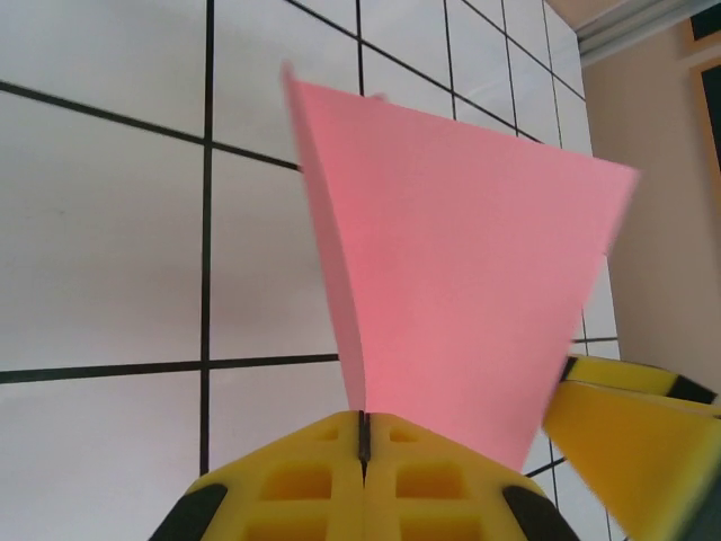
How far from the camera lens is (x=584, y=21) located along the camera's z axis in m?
0.60

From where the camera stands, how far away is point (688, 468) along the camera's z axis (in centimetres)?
9.5

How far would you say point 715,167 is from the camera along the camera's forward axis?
0.52 metres

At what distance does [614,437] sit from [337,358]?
0.15 meters

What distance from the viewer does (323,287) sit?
0.776 ft

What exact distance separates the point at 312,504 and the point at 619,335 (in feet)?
1.99

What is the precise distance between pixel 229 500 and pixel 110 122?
0.553ft

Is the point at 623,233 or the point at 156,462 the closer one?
the point at 156,462

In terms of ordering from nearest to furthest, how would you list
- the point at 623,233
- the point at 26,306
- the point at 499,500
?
the point at 499,500 → the point at 26,306 → the point at 623,233

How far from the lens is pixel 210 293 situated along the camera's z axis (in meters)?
0.19

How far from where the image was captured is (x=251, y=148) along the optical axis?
0.22 metres

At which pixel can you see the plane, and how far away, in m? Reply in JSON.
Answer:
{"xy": [451, 282], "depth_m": 0.106}

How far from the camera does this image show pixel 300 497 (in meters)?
0.07

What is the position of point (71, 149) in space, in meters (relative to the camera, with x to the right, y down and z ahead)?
(-0.108, -0.047, 0.166)

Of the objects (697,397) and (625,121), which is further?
(625,121)

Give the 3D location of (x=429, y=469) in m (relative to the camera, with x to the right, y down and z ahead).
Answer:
(0.011, 0.032, 0.071)

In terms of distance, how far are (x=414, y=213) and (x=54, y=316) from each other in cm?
13.3

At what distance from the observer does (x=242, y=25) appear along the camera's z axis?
22.7 centimetres
